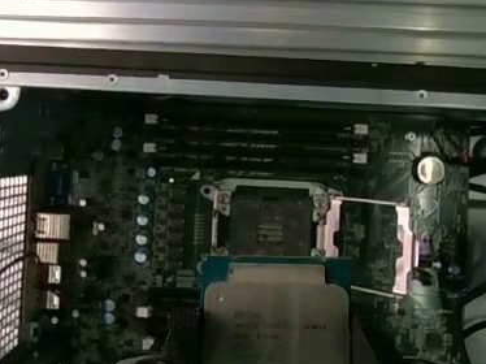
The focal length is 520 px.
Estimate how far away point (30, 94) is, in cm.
24.1
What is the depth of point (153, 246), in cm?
37.2
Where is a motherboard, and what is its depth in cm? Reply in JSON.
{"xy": [159, 185], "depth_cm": 37.4}
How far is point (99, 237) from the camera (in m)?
0.373
